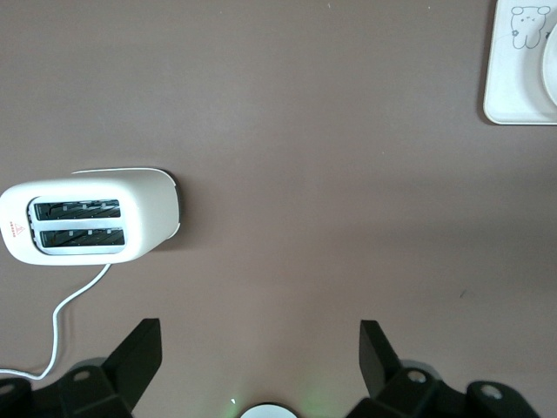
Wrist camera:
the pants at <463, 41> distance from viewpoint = not in this picture
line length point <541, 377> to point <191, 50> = 36 in
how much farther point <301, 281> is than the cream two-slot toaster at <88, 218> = 6 in
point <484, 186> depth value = 24 in
